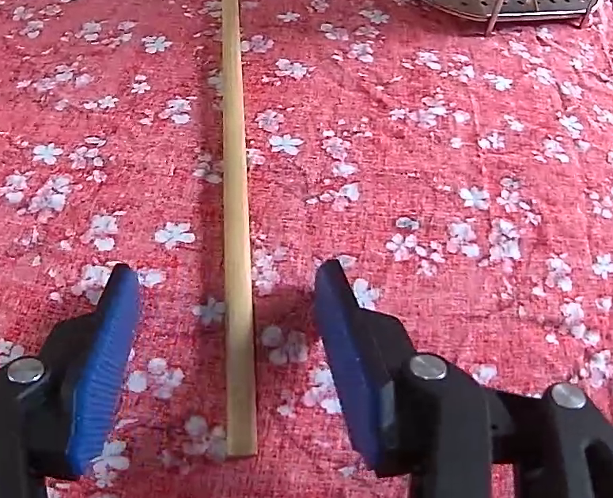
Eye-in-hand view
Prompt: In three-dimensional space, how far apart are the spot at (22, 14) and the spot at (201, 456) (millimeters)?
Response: 196 millimeters

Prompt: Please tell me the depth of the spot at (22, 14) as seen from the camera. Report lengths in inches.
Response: 6.8 inches

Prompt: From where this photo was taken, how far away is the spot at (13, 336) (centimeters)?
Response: 11.3 centimeters

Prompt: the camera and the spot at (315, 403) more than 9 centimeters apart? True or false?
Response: true

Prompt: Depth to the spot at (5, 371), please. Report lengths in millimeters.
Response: 72 millimeters

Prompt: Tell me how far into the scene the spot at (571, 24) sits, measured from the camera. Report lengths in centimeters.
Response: 21.4 centimeters

